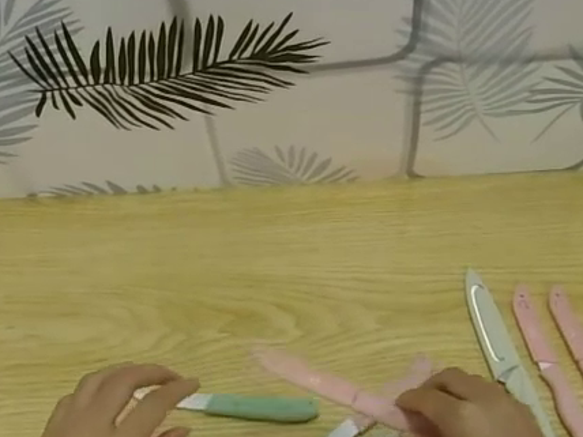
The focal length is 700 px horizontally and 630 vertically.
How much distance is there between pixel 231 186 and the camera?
0.76 m

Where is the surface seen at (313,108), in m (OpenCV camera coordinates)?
(0.021, -0.112, 0.640)

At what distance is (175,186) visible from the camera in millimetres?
758

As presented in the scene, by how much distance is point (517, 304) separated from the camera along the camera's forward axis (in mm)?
634

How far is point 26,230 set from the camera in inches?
28.70

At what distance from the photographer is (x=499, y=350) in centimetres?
60.0

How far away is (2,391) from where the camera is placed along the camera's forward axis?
23.84 inches

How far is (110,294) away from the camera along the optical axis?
0.67 meters

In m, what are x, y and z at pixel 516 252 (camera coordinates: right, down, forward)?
(0.217, 0.035, 0.688)

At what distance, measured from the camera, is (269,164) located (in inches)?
28.37

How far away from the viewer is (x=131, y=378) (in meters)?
0.46

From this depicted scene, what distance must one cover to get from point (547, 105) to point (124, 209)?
440 mm

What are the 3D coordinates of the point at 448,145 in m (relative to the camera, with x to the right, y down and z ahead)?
(0.156, -0.081, 0.693)
